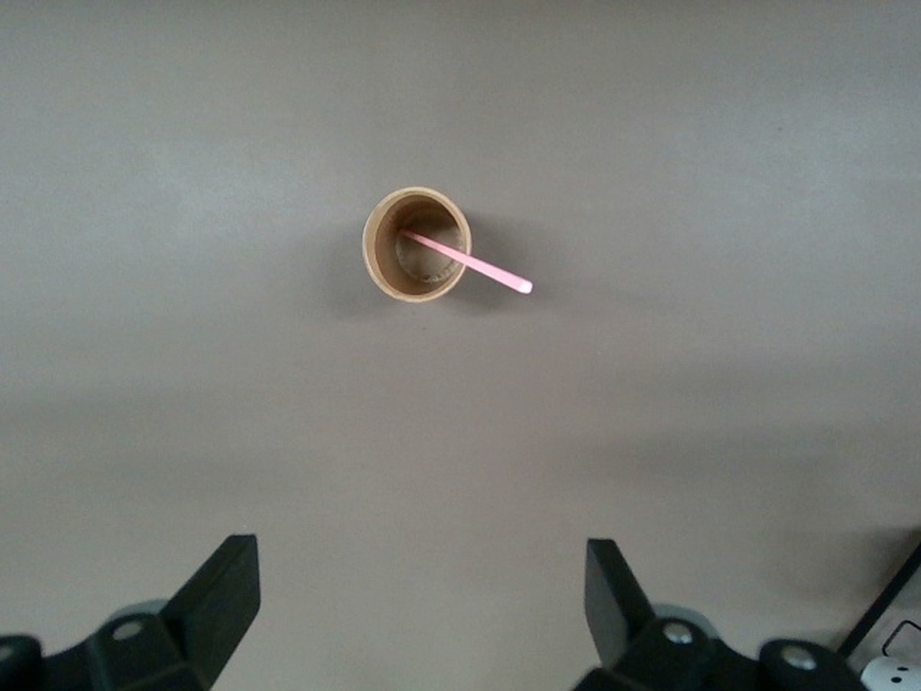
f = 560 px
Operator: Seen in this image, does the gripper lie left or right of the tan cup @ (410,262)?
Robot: right
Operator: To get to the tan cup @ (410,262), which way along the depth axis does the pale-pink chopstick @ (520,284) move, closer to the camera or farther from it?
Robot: farther
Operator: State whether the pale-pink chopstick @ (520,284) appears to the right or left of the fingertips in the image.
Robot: right
